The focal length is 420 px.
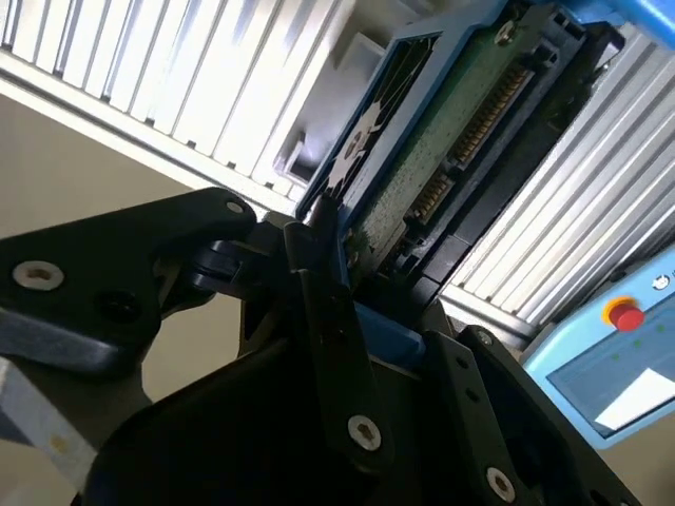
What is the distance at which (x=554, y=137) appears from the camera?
103mm

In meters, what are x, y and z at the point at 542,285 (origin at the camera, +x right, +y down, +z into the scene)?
(0.233, 0.038, 0.469)

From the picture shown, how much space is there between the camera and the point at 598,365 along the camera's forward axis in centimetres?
47.8

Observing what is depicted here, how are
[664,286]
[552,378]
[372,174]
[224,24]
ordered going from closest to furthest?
[372,174] < [224,24] < [664,286] < [552,378]

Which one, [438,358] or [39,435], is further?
[438,358]

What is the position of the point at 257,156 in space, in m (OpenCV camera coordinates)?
(-0.075, -0.091, 0.401)

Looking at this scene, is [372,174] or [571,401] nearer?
[372,174]

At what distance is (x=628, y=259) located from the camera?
455 millimetres

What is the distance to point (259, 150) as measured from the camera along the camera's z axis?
0.399 metres

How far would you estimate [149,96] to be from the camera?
37.5 centimetres

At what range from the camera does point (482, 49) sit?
0.379ft

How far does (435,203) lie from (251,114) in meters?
0.311

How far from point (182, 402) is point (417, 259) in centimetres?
7.3

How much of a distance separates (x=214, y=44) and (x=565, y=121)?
1.096 feet

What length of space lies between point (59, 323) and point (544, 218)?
1.485 feet

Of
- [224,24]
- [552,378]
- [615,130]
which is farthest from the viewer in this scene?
[552,378]

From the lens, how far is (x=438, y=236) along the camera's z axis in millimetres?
115

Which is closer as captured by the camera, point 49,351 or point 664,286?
point 49,351

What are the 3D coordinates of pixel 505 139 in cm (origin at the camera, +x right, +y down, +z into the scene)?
(4.3, -2.8, 10.5)

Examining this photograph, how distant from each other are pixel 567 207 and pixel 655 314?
16.2 centimetres

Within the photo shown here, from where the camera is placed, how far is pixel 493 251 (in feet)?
1.472

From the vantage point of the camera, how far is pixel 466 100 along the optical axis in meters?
0.112

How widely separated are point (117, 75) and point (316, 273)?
0.363 meters
